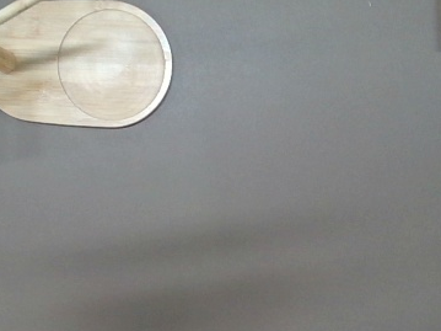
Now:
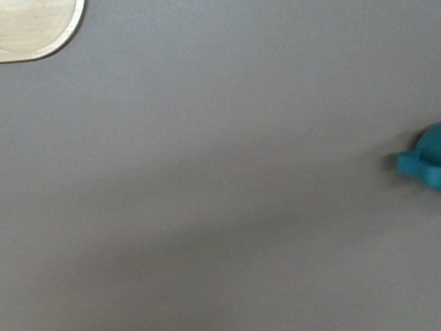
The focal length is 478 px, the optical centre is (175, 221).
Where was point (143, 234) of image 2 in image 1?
[187, 297]
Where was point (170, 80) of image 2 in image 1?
[232, 161]
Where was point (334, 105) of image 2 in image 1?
[377, 201]
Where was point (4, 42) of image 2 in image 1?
[92, 110]
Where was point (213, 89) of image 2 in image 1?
[270, 173]
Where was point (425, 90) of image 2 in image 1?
out of view
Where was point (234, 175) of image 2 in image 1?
[279, 253]
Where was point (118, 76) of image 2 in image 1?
[187, 152]
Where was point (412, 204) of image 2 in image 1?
[440, 301]
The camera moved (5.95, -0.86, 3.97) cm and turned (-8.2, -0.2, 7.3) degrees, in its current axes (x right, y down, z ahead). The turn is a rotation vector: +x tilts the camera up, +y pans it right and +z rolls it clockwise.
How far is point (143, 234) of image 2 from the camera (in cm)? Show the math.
Same point in image 1: (187, 297)
Lens distortion: small
Without the rotation = (187, 297) rotated by (8.2, 0.2, -7.3) degrees = (194, 226)
Parallax in x = 194 − 143 = 51 px
Pixels from centre = 194 − 175 = 19 px
Depth = (focal length × move right − pixels from centre × move ahead) / parallax = (478 × 5.95 − 19 × 3.97) / 51 = (2844.1 − 75.43) / 51 = 2768.67 / 51 = 54.3 cm
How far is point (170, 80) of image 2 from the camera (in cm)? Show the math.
Same point in image 1: (232, 161)
Lens distortion: small
Without the rotation = (232, 161) rotated by (8.2, 0.2, -7.3) degrees = (223, 83)
Parallax in x = 223 − 170 = 53 px
Pixels from centre = 223 − 175 = 48 px
Depth = (focal length × move right − pixels from centre × move ahead) / parallax = (478 × 5.95 − 48 × 3.97) / 53 = (2844.1 − 190.56) / 53 = 2653.54 / 53 = 50.1 cm
